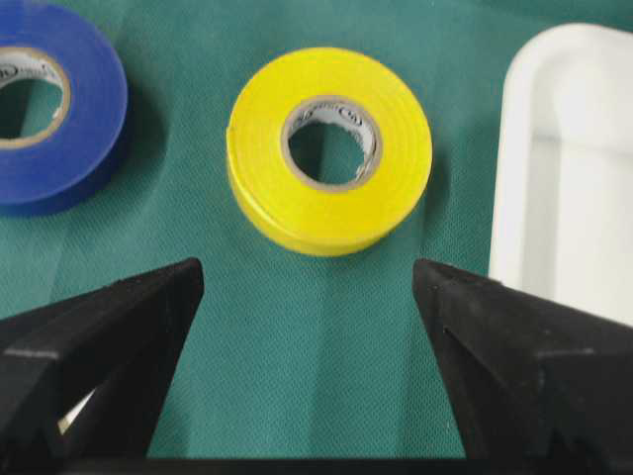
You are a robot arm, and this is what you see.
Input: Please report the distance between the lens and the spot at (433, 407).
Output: 228 mm.
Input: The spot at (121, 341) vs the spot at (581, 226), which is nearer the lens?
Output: The spot at (121, 341).
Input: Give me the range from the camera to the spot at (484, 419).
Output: 119 mm.
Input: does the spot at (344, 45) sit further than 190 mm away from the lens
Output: Yes.
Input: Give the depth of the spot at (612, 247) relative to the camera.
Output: 249 mm.
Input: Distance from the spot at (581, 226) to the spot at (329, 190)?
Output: 103 mm.
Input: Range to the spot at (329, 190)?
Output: 220 mm.
